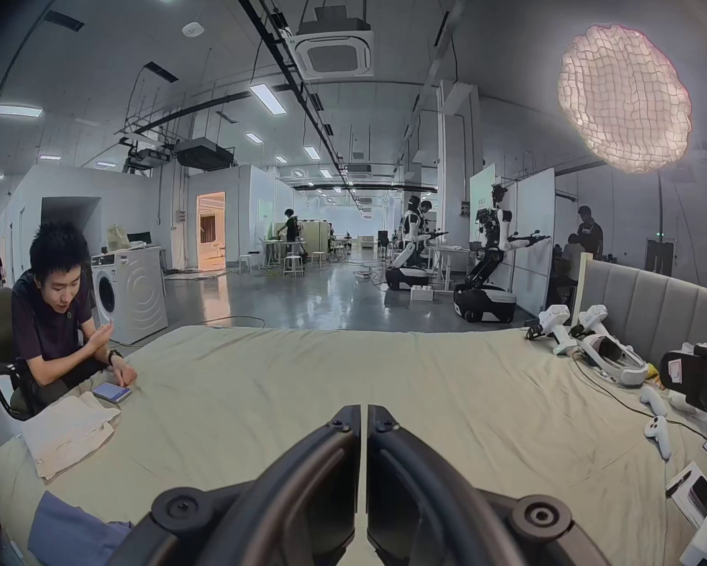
what depth is the point at (358, 287) at
[centimeters] A rough figure will do. Format: JSON

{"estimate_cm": 440}

At what distance from the camera does the point at (456, 217) appear in centimeters? A rough figure will do. Format: JSON

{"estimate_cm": 545}

Find the distance between the point at (269, 311) and the camera. [centimeters] A rough figure will do. Format: JSON

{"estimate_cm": 308}

